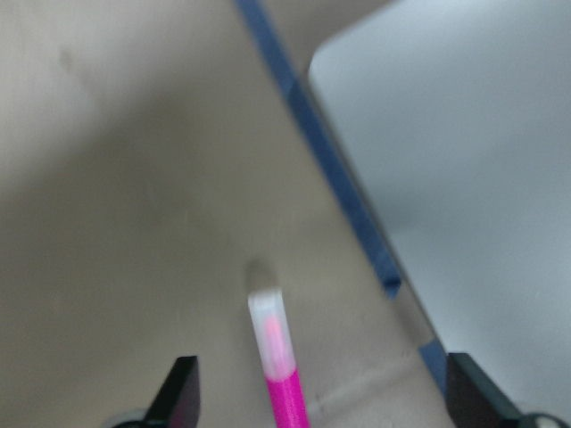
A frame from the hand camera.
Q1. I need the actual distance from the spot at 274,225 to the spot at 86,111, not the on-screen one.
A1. My estimate is 9.2 cm.

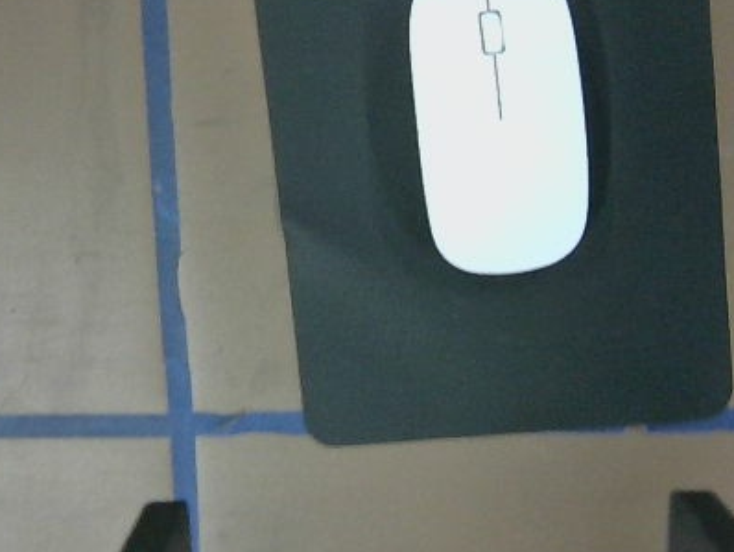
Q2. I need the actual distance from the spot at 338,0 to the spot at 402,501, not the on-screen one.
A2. My estimate is 19.5 cm.

